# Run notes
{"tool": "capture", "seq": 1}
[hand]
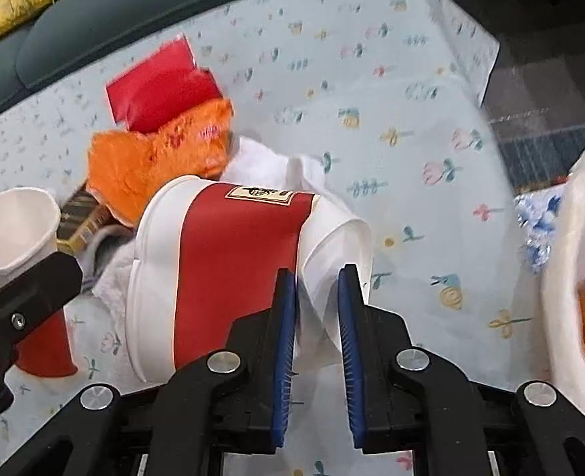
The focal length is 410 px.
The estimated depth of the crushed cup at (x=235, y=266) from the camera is 14.3cm.
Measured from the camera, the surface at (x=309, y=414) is 19.9cm away.
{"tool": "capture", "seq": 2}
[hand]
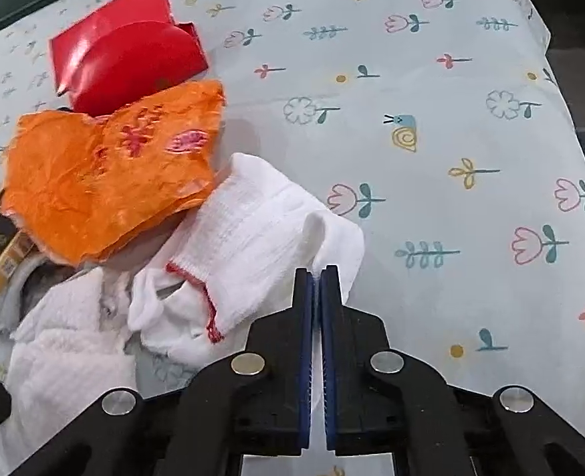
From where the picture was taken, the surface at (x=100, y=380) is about 14.4cm away.
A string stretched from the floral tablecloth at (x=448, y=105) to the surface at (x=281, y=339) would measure 13.8cm.
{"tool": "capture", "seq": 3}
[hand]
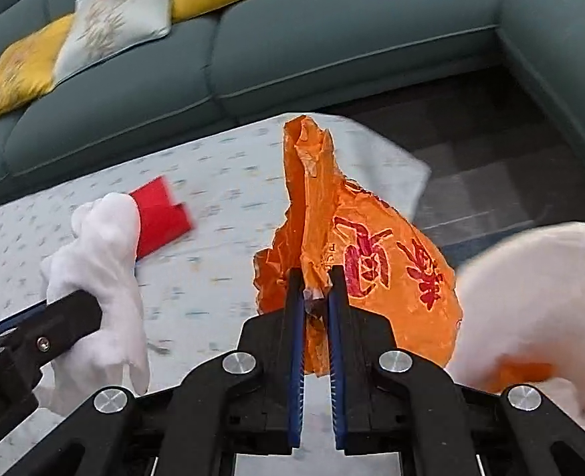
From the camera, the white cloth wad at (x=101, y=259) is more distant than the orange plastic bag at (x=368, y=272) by 3.3cm.
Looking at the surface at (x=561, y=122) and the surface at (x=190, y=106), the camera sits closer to the surface at (x=561, y=122).
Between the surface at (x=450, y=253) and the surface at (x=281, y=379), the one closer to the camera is the surface at (x=281, y=379).
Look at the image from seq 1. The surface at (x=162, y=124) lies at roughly 32.7cm from the camera.
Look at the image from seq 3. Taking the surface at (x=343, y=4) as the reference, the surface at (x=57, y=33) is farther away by 31.4cm.
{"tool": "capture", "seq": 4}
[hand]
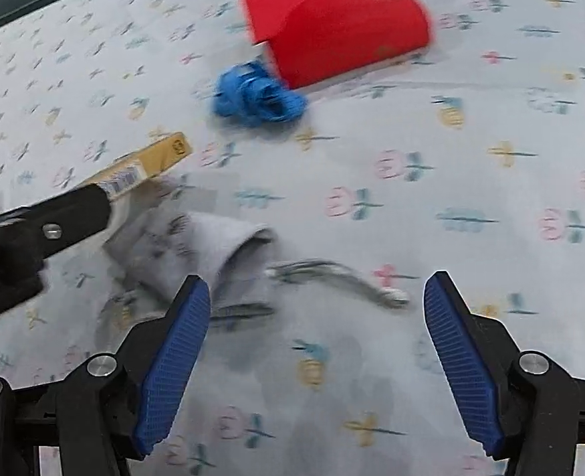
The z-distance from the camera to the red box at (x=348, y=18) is 18.8cm.
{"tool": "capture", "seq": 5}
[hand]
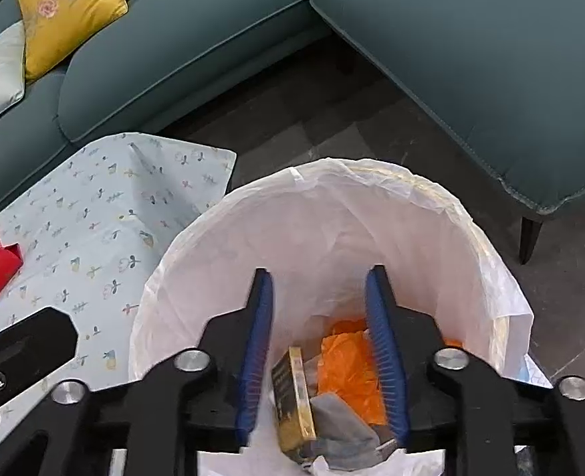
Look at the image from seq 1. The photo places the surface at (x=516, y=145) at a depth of 67.8cm.
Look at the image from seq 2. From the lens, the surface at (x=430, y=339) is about 14.4cm away.
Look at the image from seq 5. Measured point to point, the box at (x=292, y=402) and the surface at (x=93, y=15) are 109.0cm apart.
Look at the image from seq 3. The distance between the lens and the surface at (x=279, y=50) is 83.6cm.
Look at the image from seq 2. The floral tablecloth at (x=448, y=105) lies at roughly 17.3cm from the camera.
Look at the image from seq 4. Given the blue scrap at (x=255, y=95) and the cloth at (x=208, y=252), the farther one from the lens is the blue scrap.
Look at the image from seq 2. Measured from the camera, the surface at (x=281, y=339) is 9.1cm away.
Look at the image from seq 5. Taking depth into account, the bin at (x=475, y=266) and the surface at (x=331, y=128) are 83.5cm apart.
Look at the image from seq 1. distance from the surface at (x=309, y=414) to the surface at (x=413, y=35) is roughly 27.5cm
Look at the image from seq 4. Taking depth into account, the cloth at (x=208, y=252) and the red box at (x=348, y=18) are 13.4cm apart.
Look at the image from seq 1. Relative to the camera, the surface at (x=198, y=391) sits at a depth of 7.4cm.
